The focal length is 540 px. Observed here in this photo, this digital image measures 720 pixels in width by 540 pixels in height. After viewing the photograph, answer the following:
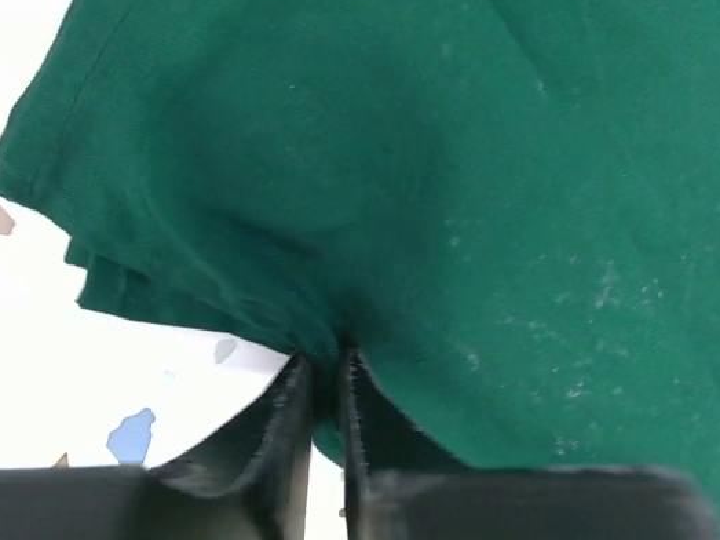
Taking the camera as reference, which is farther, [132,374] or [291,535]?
[132,374]

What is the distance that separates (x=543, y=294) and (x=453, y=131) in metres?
0.051

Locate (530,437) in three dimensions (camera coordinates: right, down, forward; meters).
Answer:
(0.052, 0.050, 0.162)

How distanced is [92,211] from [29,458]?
0.078m

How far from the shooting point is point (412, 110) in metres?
0.126

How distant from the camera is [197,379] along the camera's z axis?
148mm

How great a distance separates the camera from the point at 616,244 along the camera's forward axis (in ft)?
0.474

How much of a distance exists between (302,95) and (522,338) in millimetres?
86

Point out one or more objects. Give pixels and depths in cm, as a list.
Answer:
- bunched cloth [460, 141]: 12.9 cm

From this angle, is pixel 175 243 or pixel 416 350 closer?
pixel 175 243

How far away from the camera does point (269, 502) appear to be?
7.5 centimetres

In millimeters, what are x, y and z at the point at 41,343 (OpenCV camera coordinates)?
(-82, 19, 138)

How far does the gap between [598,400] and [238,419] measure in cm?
11.4

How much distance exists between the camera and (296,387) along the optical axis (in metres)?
0.114

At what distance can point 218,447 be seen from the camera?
8.3cm

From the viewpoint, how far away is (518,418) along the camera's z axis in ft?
0.517

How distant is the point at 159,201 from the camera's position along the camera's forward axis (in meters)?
0.121
